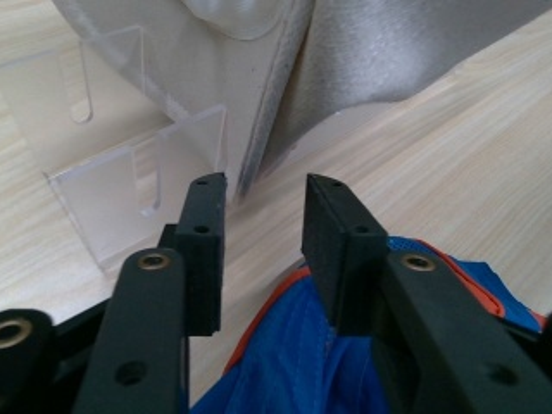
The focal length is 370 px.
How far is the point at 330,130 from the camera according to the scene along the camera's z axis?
9.15 inches

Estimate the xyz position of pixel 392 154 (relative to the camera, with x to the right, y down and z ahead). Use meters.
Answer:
(0.071, -0.033, 0.240)

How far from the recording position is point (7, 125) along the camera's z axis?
0.652 feet

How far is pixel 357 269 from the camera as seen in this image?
0.085m

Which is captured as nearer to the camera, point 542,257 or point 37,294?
point 37,294

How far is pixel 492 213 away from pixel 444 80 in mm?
122

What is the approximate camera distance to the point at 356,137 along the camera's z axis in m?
0.242

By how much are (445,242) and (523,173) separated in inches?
3.54

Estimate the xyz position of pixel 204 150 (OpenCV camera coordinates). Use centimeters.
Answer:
(-2.9, -2.2, 14.6)

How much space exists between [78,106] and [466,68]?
292 mm

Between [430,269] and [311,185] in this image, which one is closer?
[430,269]

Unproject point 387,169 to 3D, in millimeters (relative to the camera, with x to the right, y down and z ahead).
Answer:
(66, -22, 231)

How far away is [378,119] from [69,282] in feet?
0.681

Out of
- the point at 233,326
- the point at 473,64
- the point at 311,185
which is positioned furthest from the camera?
the point at 473,64

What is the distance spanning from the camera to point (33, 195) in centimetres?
17.6

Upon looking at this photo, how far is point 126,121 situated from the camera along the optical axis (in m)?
0.193

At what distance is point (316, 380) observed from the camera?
12.0 cm

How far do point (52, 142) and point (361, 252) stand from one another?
15.8 centimetres

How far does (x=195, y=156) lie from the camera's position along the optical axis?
0.473ft

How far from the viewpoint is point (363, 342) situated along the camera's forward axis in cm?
13.3

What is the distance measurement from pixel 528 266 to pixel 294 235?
126 mm

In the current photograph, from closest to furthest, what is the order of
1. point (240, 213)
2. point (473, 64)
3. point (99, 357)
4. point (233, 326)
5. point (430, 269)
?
1. point (99, 357)
2. point (430, 269)
3. point (233, 326)
4. point (240, 213)
5. point (473, 64)
